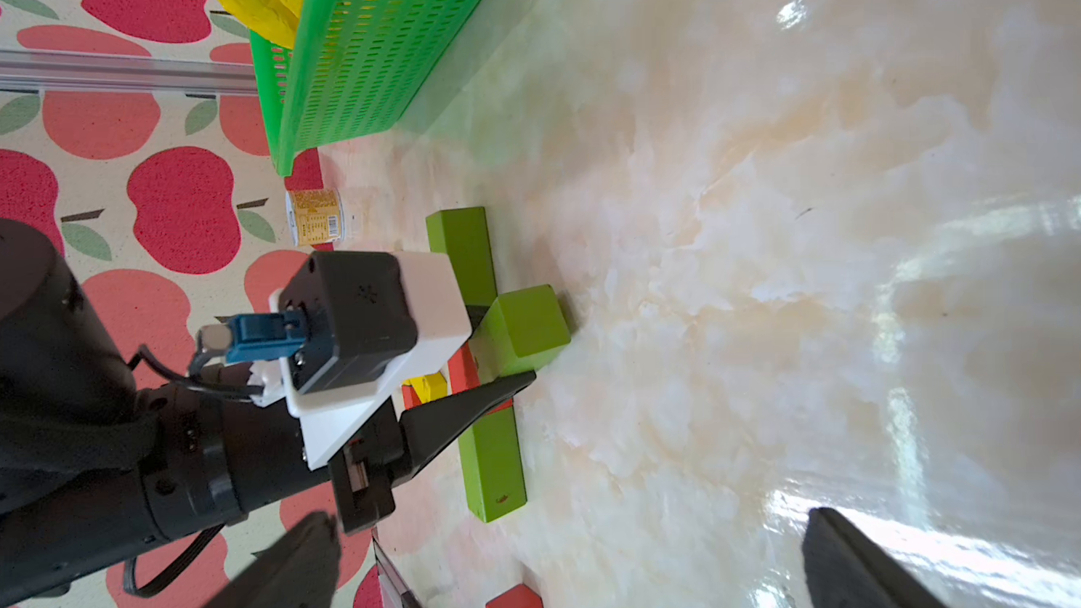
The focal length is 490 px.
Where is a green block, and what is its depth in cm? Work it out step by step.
Location: (491, 460)
Edge pixels: (462, 469), (521, 461)
Size in pixels = √((521 - 462)² + (469 - 461)²) = 60 px
Physical size ≈ 3.7 cm
Distance = focal length × physical size / size in pixels = 490 × 3.7 / 60 = 30.2 cm
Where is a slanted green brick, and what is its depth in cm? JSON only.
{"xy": [520, 338], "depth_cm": 22.3}
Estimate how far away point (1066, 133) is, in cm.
9.8
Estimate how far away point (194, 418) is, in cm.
18.8
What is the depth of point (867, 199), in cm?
12.9
